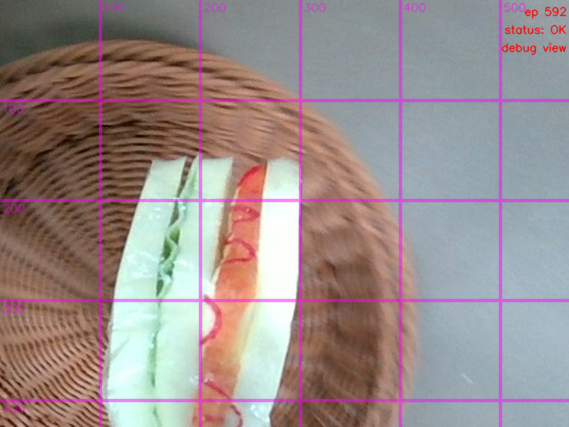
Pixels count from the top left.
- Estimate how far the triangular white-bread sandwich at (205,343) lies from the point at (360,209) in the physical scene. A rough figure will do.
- Approximately 15 centimeters
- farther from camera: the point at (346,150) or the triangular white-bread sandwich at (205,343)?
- The point at (346,150)
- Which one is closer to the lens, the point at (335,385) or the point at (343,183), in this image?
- The point at (343,183)
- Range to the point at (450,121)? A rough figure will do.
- Approximately 32 centimeters
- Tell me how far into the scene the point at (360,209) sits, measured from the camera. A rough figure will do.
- Approximately 26 centimeters
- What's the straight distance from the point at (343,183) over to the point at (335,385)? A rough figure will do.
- Approximately 12 centimeters
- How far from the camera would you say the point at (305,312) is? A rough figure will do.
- Approximately 32 centimeters
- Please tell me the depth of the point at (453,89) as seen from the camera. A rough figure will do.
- Approximately 31 centimeters
